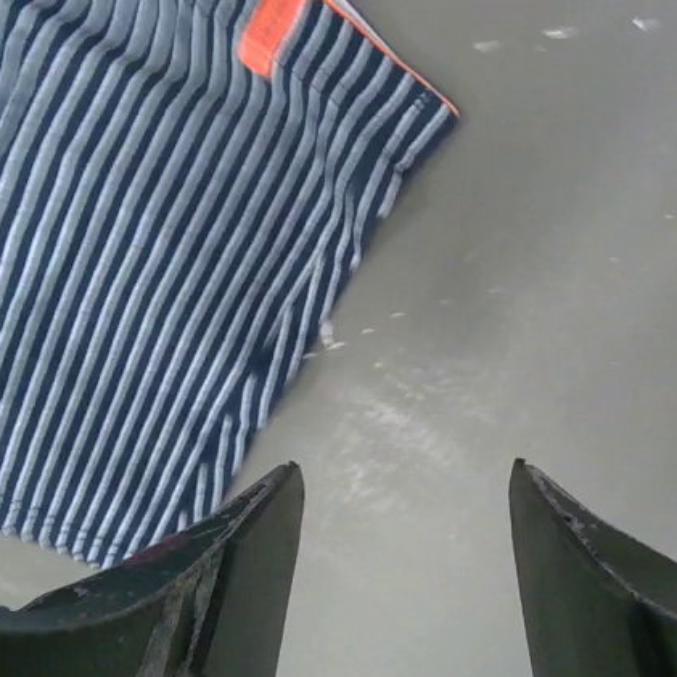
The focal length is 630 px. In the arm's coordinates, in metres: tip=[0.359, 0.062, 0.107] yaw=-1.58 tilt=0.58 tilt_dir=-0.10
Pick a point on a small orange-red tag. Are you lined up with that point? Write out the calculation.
Small orange-red tag: pixel (262, 36)
Going straight down, the gripper lands at: (394, 376)
Error right in the picture ~ -0.040 m
Error up in the picture ~ 0.111 m
Picture right, in the arm's axes = (cos(yaw), sin(yaw)) = (cos(-1.58), sin(-1.58)) = (-0.009, -1.000)
Picture up, in the arm's axes = (-sin(yaw), cos(yaw)) = (1.000, -0.009)
Move = error right * picture right + error up * picture up = -0.040 * (-0.009, -1.000) + 0.111 * (1.000, -0.009) = (0.111, 0.039) m
Target = tip + move = (0.359, 0.062) + (0.111, 0.039) = (0.470, 0.101) m
Length of the move = sqrt(0.111**2 + 0.039**2) = 0.118 m
Lined up (within 0.02 m)? 0.118 >= 0.02, so no
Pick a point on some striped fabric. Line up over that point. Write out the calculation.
Striped fabric: pixel (143, 216)
Going straight down, the gripper lands at: (394, 376)
Error right in the picture ~ -0.084 m
Error up in the picture ~ 0.057 m
Picture right, in the arm's axes = (cos(yaw), sin(yaw)) = (cos(-1.58), sin(-1.58)) = (-0.009, -1.000)
Picture up, in the arm's axes = (-sin(yaw), cos(yaw)) = (1.000, -0.009)
Move = error right * picture right + error up * picture up = -0.084 * (-0.009, -1.000) + 0.057 * (1.000, -0.009) = (0.058, 0.083) m
Target = tip + move = (0.359, 0.062) + (0.058, 0.083) = (0.417, 0.145) m
Length of the move = sqrt(0.058**2 + 0.083**2) = 0.101 m
Lined up already (within 0.02 m)? 0.101 >= 0.02, so no
